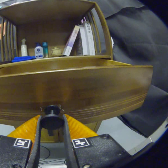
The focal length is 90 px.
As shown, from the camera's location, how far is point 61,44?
0.600m

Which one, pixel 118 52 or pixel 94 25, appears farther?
pixel 118 52

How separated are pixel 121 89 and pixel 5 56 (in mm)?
567

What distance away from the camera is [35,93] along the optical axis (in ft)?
0.418

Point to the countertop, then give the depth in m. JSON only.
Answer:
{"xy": [54, 59], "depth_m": 0.309}

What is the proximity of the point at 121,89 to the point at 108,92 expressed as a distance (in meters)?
0.037

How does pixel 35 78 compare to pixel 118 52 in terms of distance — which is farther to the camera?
pixel 118 52

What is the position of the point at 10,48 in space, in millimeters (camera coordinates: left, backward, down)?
(436, -373, -263)

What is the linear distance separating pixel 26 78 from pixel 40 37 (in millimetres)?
611

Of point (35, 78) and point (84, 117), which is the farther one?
point (84, 117)

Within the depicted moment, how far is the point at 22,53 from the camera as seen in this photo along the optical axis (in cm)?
47.9

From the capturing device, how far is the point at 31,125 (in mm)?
93

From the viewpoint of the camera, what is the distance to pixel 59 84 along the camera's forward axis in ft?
0.443

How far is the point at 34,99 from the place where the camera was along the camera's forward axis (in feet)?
0.429

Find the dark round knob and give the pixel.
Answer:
(52,117)

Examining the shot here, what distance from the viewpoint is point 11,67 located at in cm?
25.8

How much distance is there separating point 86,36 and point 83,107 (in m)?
0.492

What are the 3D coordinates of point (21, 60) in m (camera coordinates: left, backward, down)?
(0.358, -0.414, -0.161)

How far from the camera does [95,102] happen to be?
6.85 inches
